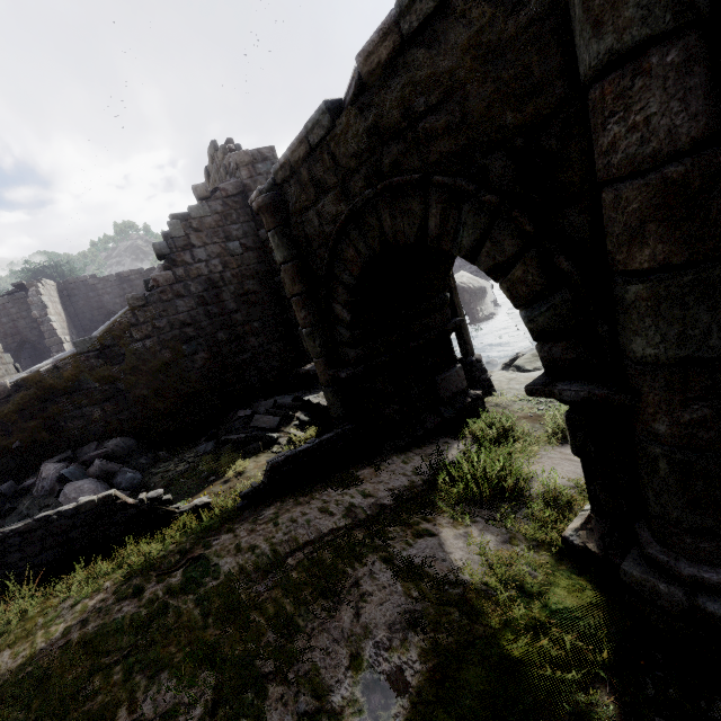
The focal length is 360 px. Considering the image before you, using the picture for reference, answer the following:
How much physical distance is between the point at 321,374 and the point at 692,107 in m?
6.07

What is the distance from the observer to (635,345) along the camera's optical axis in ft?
8.45

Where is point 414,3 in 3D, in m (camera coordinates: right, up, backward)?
(0.47, 3.16, -3.20)

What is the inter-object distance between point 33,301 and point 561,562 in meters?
27.2

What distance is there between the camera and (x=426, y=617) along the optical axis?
314 centimetres

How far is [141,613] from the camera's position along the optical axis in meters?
3.96

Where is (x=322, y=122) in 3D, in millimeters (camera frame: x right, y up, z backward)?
(-500, 3155, -4773)

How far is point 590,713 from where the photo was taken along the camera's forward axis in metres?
2.71

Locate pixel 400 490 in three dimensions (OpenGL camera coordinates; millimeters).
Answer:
(620, -2018, -5590)

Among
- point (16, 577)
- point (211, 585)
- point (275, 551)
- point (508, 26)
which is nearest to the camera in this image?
point (508, 26)

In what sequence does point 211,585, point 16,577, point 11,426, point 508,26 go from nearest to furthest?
point 508,26, point 211,585, point 16,577, point 11,426

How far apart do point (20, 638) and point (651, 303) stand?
6.75m

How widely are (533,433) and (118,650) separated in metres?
7.00

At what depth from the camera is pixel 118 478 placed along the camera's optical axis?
26.4 ft

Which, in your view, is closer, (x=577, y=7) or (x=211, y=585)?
(x=577, y=7)

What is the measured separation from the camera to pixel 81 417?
9.45 m

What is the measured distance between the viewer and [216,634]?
341cm

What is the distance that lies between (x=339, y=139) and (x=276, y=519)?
531 cm

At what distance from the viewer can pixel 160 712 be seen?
113 inches

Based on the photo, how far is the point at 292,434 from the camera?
28.9 feet

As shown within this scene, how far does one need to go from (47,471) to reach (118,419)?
202 cm

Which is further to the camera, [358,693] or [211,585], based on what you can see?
[211,585]

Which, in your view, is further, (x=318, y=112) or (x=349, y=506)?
(x=349, y=506)
